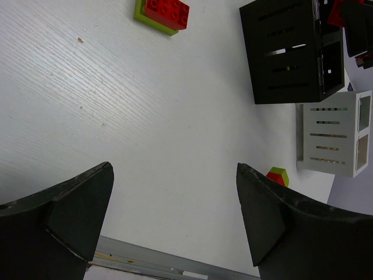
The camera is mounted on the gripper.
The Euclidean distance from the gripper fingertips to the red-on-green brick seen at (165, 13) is 23.3 centimeters.
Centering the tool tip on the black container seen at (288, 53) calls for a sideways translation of 18.5 centimeters to the right.
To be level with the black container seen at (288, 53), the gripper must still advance 28.4 centimeters.
